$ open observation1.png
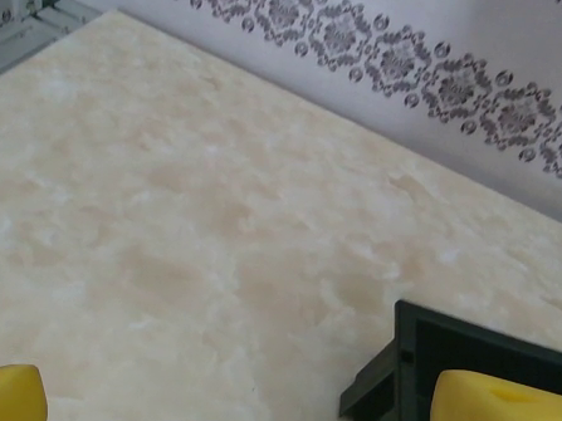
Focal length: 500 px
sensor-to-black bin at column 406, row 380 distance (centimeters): 24
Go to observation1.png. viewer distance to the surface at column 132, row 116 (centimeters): 42
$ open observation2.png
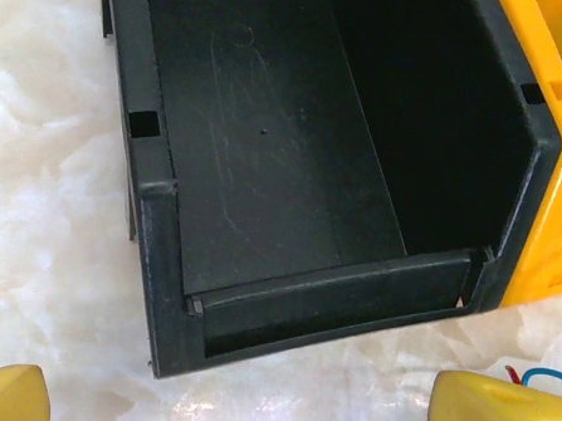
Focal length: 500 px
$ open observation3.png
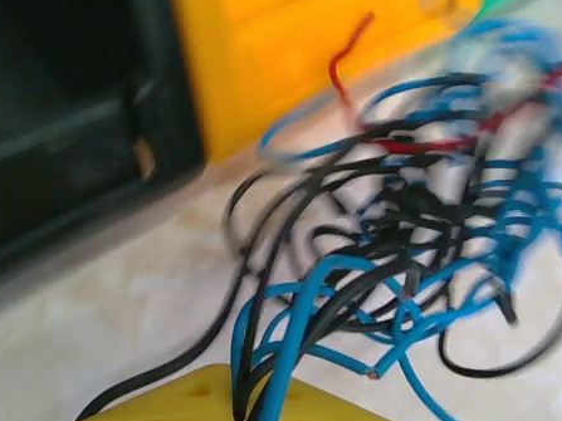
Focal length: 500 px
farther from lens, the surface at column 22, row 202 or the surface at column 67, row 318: surface at column 67, row 318
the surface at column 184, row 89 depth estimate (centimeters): 10
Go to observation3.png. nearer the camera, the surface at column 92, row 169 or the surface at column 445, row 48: surface at column 92, row 169
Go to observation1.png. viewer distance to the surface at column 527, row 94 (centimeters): 46
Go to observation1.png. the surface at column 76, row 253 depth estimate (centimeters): 32
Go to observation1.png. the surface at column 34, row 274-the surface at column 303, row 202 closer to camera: surface at column 34, row 274
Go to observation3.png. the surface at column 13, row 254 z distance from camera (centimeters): 9
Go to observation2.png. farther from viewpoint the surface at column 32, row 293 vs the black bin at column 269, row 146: black bin at column 269, row 146
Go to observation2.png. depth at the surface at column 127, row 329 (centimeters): 17
